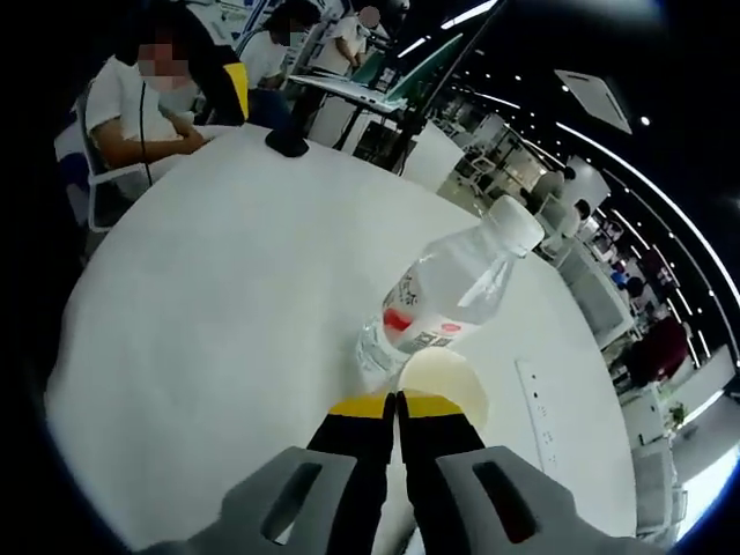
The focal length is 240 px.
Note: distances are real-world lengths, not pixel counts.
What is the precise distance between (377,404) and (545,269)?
0.910 m

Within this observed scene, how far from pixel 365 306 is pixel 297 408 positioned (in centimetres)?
14.1

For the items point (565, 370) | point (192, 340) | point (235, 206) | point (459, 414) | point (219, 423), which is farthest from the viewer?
point (565, 370)

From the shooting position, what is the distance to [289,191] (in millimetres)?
349

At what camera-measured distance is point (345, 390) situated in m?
0.206

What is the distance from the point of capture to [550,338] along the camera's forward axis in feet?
1.571

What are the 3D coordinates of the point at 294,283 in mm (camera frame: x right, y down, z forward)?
(-104, 1, 252)

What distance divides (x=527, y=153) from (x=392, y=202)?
4932mm

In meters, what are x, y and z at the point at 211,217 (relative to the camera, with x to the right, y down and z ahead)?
(-0.227, -0.083, 0.241)

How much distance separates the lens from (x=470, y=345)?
326mm

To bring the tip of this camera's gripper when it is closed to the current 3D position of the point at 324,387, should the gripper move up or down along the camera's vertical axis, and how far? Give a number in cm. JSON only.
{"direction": "down", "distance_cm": 3.8}

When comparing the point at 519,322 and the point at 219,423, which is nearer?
the point at 219,423

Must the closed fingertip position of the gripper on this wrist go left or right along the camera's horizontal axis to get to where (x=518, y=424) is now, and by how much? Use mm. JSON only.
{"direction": "right", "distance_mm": 169}

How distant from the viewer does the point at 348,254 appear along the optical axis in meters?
0.323

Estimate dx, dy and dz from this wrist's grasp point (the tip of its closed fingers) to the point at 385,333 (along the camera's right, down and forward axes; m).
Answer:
(-0.015, -0.015, 0.065)

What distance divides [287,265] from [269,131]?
0.440m

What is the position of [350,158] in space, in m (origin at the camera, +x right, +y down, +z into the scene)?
(-0.097, -0.305, 0.541)

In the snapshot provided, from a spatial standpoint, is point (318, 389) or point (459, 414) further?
point (318, 389)

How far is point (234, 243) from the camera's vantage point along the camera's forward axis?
0.240 metres

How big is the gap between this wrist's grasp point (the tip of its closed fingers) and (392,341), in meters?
0.063

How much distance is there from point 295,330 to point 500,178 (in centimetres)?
459.9

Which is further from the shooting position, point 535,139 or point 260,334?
point 535,139

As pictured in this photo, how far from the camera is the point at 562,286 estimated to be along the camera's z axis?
32.09 inches

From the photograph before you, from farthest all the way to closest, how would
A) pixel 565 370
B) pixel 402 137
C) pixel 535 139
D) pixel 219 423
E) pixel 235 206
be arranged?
1. pixel 535 139
2. pixel 402 137
3. pixel 565 370
4. pixel 235 206
5. pixel 219 423

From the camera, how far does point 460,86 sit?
3.762m

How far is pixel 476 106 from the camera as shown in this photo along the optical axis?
4089 mm

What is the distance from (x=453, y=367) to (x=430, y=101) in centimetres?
76.2
